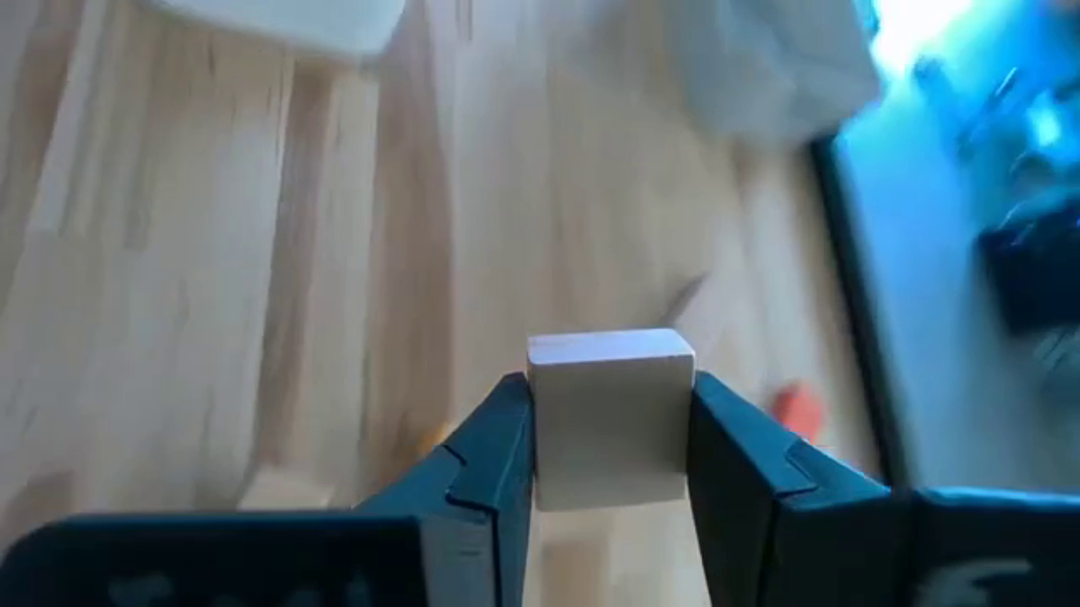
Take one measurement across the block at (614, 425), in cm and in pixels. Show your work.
Actual span ≈ 3.4 cm
Endpoints: (609, 333), (619, 505)
Span in pixels = √((619 − 609)² + (505 − 333)²) = 172 px
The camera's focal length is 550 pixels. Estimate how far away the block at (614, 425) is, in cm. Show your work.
Distance from the camera = focal length × actual span ÷ span in pixels = 550 × 3.4 ÷ 172 = 10.9 cm
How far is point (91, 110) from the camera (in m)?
0.24
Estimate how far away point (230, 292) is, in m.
0.24
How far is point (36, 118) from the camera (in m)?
0.23
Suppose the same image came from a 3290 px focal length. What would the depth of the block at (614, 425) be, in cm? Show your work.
Distance from the camera = focal length × actual span ÷ span in pixels = 3290 × 3.4 ÷ 172 = 65.0 cm
